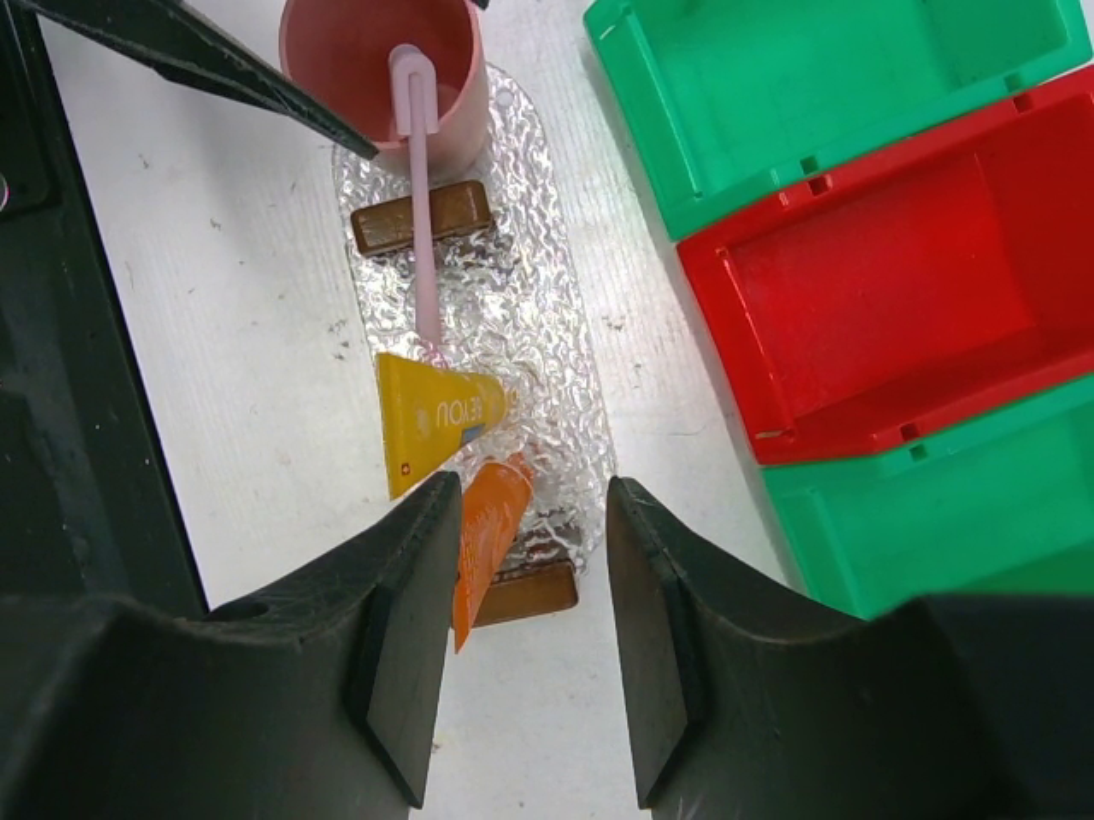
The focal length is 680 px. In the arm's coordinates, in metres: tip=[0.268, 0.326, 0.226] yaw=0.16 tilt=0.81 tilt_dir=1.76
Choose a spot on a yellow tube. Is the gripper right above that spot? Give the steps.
Yellow tube: pixel (435, 410)
Where the gripper would land: (547, 420)
Error right in the picture ≈ -0.037 m
Error up in the picture ≈ 0.013 m
Picture right, in the arm's axes = (cos(yaw), sin(yaw)) = (cos(0.16), sin(0.16)) = (0.987, 0.159)
Picture up, in the arm's axes = (-sin(yaw), cos(yaw)) = (-0.159, 0.987)
Move = error right · picture right + error up · picture up = -0.037 · (0.987, 0.159) + 0.013 · (-0.159, 0.987) = (-0.039, 0.007) m
Target = tip + move = (0.268, 0.326) + (-0.039, 0.007) = (0.229, 0.333) m
Length of the move = √((-0.039)² + 0.007²) = 0.040 m
Lined up (within 0.02 m)? 0.040 ≥ 0.02, so no
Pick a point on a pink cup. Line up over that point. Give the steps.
Pink cup: pixel (335, 41)
Where the gripper would land: (547, 420)
Error right in the picture ≈ -0.093 m
Error up in the picture ≈ 0.172 m
Picture right, in the arm's axes = (cos(yaw), sin(yaw)) = (cos(0.16), sin(0.16)) = (0.987, 0.159)
Picture up, in the arm's axes = (-sin(yaw), cos(yaw)) = (-0.159, 0.987)
Move = error right · picture right + error up · picture up = -0.093 · (0.987, 0.159) + 0.172 · (-0.159, 0.987) = (-0.119, 0.155) m
Target = tip + move = (0.268, 0.326) + (-0.119, 0.155) = (0.149, 0.481) m
Length of the move = √((-0.119)² + 0.155²) = 0.195 m
Lined up to begin with (within 0.02 m)? 0.195 ≥ 0.02, so no
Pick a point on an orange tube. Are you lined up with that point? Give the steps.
Orange tube: pixel (499, 494)
Where the gripper would land: (547, 420)
Error right in the picture ≈ -0.017 m
Error up in the picture ≈ -0.023 m
Picture right, in the arm's axes = (cos(yaw), sin(yaw)) = (cos(0.16), sin(0.16)) = (0.987, 0.159)
Picture up, in the arm's axes = (-sin(yaw), cos(yaw)) = (-0.159, 0.987)
Move = error right · picture right + error up · picture up = -0.017 · (0.987, 0.159) + (-0.023) · (-0.159, 0.987) = (-0.013, -0.025) m
Target = tip + move = (0.268, 0.326) + (-0.013, -0.025) = (0.255, 0.301) m
Length of the move = √((-0.013)² + (-0.025)²) = 0.028 m
Lined up (within 0.02 m)? 0.028 ≥ 0.02, so no
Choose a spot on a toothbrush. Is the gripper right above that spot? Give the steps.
Toothbrush: pixel (412, 69)
Where the gripper would land: (547, 420)
Error right in the picture ≈ -0.046 m
Error up in the picture ≈ 0.132 m
Picture right, in the arm's axes = (cos(yaw), sin(yaw)) = (cos(0.16), sin(0.16)) = (0.987, 0.159)
Picture up, in the arm's axes = (-sin(yaw), cos(yaw)) = (-0.159, 0.987)
Move = error right · picture right + error up · picture up = -0.046 · (0.987, 0.159) + 0.132 · (-0.159, 0.987) = (-0.066, 0.123) m
Target = tip + move = (0.268, 0.326) + (-0.066, 0.123) = (0.202, 0.449) m
Length of the move = √((-0.066)² + 0.123²) = 0.140 m
Lined up (within 0.02 m)? 0.140 ≥ 0.02, so no
